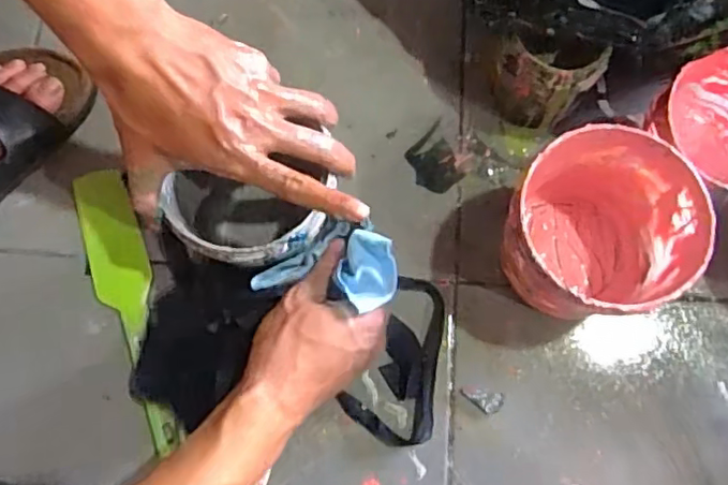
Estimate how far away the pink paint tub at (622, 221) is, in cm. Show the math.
Opposite edges: (504, 222), (717, 221)
Physical span ≈ 15.9 cm
Span in pixels = sqrt((717 - 504)^2 + (222 - 221)^2) = 213 px
Focal length ≈ 640 px
Distance from the camera = focal length * physical span / span in pixels = 640 * 15.9 / 213 = 47.8 cm
